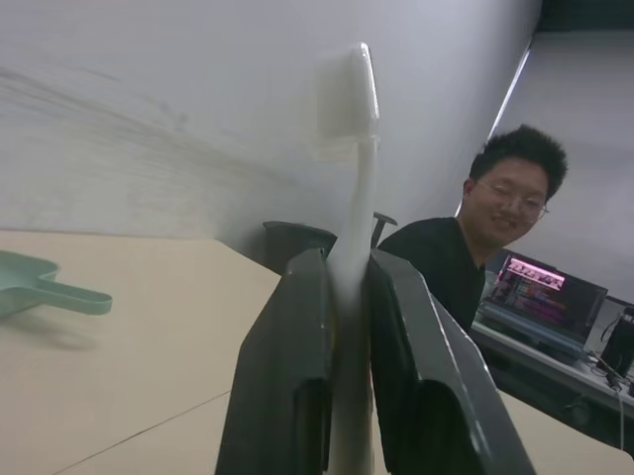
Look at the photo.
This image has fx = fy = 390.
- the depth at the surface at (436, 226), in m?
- approximately 0.912 m
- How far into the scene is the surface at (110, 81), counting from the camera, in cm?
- approximately 53.9 cm
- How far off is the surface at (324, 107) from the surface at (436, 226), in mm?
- approximately 850 mm
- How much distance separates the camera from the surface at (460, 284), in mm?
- approximately 883 mm
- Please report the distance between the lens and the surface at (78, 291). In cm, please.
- approximately 33.9 cm
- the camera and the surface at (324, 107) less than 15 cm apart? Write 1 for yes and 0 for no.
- 1
